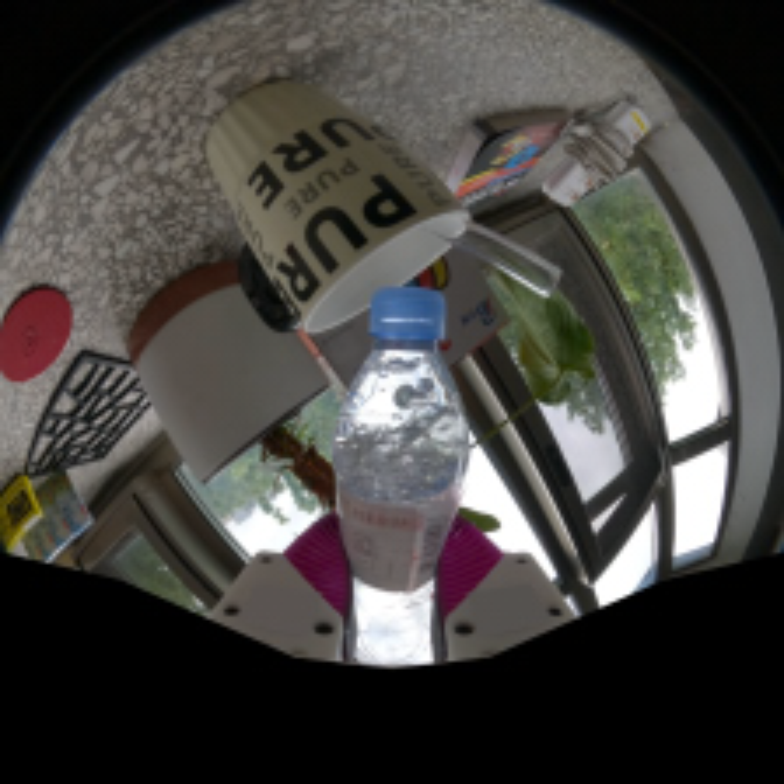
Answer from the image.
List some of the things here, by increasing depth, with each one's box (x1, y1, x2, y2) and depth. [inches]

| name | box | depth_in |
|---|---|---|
| beige paper cup | [206, 80, 469, 332] | 3.3 |
| clear plastic tube | [452, 220, 560, 298] | 3.6 |

